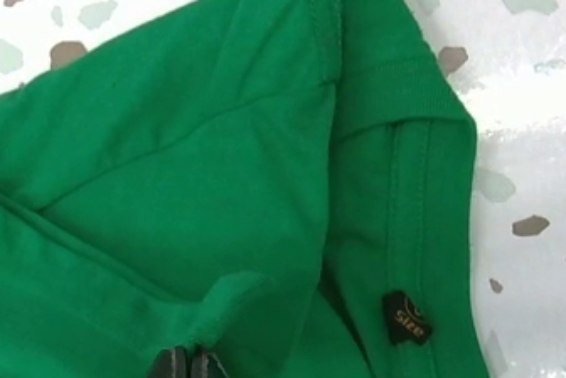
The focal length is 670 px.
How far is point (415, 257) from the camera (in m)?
0.215
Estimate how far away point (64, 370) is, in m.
0.252
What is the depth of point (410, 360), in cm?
22.1
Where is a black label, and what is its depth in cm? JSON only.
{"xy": [406, 318], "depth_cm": 21.7}
